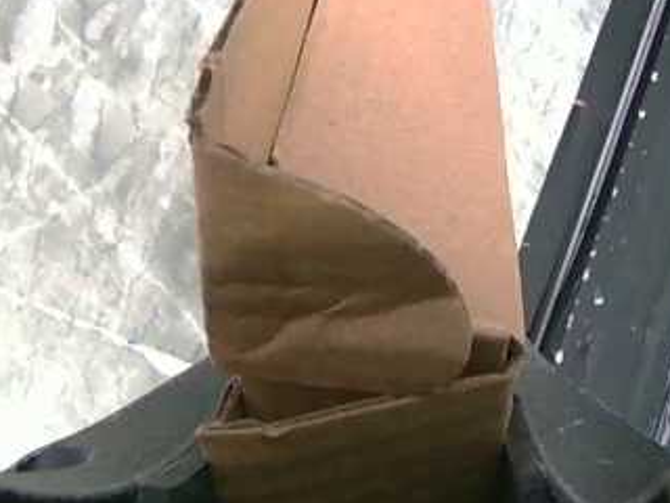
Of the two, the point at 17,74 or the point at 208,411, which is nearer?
the point at 208,411

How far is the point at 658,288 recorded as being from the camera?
36.7 centimetres

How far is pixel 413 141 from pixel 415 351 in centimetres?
3.2

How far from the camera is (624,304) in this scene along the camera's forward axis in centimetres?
36.1

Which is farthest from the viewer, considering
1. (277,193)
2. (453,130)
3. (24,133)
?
(24,133)

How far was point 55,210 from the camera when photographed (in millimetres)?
295

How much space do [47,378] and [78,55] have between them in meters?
0.11

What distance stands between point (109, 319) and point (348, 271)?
0.24m

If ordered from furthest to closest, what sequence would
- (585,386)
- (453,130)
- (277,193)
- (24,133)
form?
(585,386) > (24,133) > (453,130) > (277,193)

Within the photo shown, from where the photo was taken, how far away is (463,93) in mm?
110

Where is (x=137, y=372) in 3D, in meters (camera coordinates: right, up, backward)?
(-0.069, -0.042, -0.301)

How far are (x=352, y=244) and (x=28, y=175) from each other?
244 mm

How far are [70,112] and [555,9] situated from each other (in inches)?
8.35

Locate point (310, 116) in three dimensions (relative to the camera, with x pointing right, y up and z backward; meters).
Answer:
(-0.003, 0.016, -0.099)

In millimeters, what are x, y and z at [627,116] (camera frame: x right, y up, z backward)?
(137, 63, -371)

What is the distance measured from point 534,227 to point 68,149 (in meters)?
0.19

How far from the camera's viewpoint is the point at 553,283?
1.164 ft

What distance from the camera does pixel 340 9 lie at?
0.12m

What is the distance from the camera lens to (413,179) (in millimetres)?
94

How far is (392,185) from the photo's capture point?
0.09 meters

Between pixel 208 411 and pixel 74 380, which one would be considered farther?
pixel 74 380

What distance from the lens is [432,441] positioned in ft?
0.27

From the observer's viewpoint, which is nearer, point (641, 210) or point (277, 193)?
point (277, 193)
